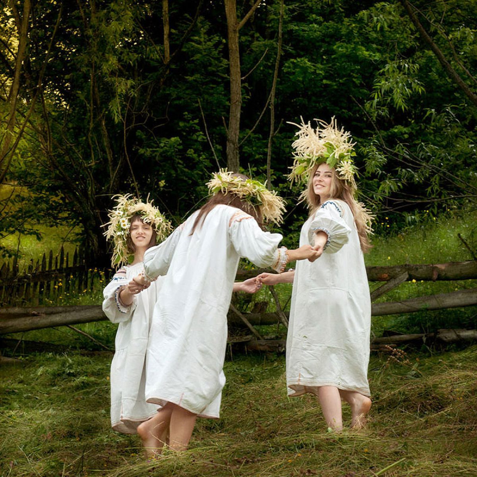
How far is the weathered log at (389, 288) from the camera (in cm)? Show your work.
Endpoints: (370, 297), (408, 274)
Real size ≈ 43.2 cm
Size in the image = √((408 - 370)² + (297 - 274)²) = 44 px
Focal length ≈ 750 px
Distance = focal length × real size / size in the image = 750 × 43.2 / 44 = 736.4 cm
